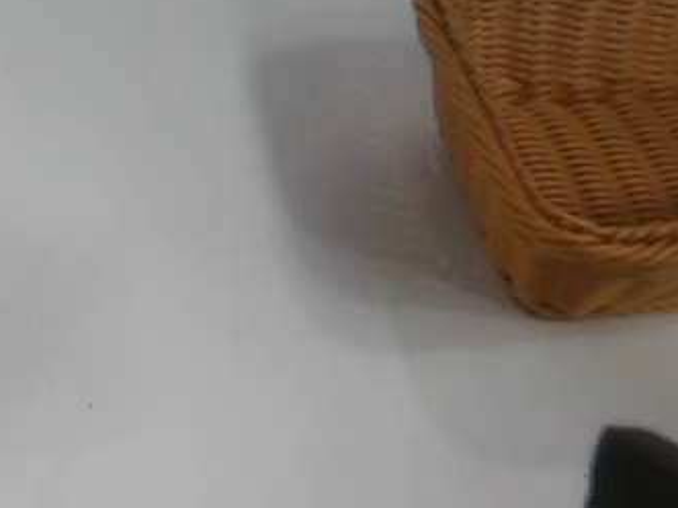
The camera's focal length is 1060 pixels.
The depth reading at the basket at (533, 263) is 41.2 cm.
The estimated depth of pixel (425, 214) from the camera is 50.3 cm.
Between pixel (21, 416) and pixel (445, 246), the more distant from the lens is pixel (445, 246).
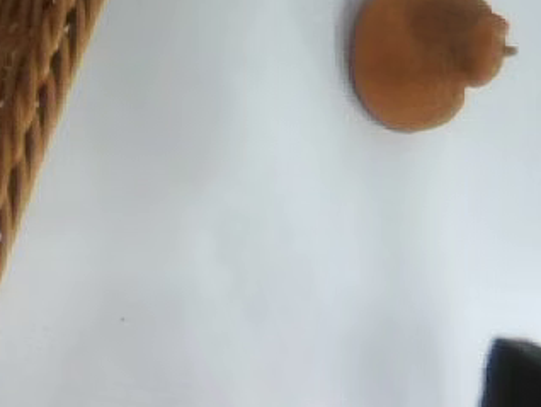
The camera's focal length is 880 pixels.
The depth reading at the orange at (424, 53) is 48.3 cm.
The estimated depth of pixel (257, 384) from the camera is 46.4 cm.
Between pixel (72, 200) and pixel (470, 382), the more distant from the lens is pixel (470, 382).
